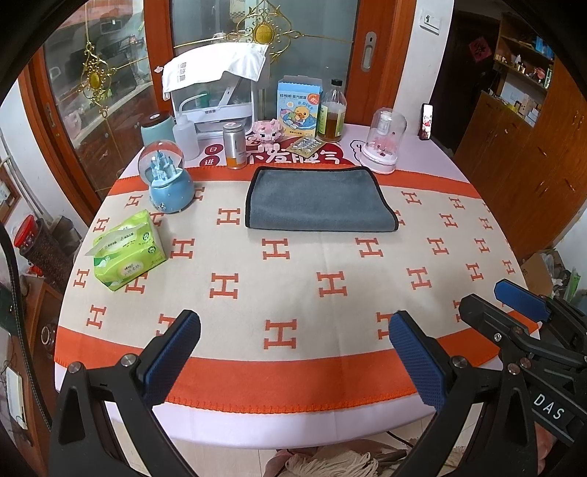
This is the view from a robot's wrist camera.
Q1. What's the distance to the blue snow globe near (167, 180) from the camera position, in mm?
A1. Approximately 384 millimetres.

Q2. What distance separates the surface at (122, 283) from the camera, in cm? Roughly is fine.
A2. 32 centimetres.

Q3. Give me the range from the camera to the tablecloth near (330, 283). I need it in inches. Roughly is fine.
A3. Approximately 14 inches.

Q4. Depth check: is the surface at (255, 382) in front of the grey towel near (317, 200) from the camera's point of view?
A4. yes

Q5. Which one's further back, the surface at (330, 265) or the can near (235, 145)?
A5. The can near (235, 145), it's more distant.

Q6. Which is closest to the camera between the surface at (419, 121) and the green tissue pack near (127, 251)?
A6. the green tissue pack near (127, 251)

